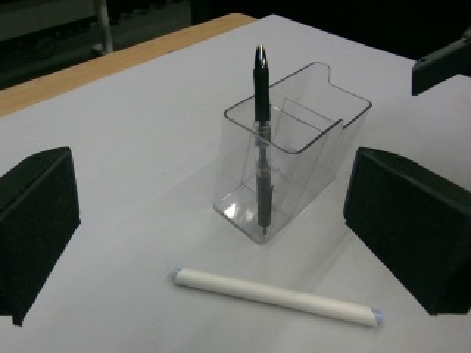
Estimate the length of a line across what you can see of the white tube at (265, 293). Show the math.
Physical span ≈ 15.0 cm
Edges: (173, 274), (382, 319)
Apparent span = sqrt((382 - 173)^2 + (319 - 274)^2) = 214 px
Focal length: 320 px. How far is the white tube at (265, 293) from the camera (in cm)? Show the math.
Depth = focal length * physical span / apparent span = 320 * 15.0 / 214 = 22.4 cm
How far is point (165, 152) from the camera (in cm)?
35.2
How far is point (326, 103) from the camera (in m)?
0.296
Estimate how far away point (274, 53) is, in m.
0.531
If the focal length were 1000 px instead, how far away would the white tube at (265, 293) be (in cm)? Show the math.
Depth = focal length * physical span / apparent span = 1000 * 15.0 / 214 = 70.1 cm
